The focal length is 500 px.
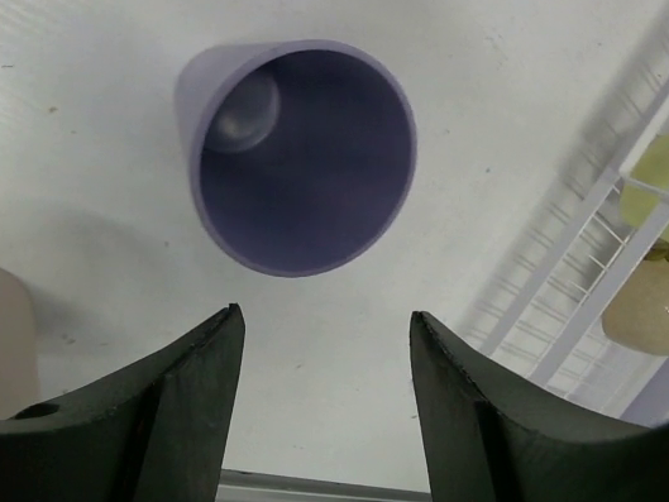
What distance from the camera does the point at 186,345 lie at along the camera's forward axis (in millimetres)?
112

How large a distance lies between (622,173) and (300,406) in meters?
0.305

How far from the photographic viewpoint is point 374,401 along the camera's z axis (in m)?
0.448

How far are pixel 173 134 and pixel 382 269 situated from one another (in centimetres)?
18.3

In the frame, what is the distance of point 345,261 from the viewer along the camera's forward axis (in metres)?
0.202

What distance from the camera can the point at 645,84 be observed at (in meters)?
0.414

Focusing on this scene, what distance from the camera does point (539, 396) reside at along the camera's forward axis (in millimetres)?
82

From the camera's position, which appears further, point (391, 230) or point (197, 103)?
point (391, 230)

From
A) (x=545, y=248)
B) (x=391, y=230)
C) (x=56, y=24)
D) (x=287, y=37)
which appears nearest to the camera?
(x=56, y=24)

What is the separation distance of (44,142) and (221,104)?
0.302ft

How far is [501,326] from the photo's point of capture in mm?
398

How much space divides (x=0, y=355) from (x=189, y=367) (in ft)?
0.484

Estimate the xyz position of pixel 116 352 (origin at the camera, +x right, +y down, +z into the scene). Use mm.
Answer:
(-140, 65, 320)

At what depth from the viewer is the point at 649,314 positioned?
0.422 metres

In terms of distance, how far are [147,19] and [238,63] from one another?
4.53 inches

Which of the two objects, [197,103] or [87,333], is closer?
[197,103]

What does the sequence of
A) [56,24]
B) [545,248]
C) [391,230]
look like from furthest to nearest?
[545,248] → [391,230] → [56,24]

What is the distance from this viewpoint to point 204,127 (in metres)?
0.157

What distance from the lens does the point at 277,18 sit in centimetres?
27.3

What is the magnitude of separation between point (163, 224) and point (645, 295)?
0.399 meters

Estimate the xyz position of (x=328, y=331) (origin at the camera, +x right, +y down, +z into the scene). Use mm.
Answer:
(-5, 63, 387)

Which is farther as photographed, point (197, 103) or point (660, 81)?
point (660, 81)

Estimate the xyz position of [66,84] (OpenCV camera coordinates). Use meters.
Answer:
(-0.132, -0.082, 0.246)
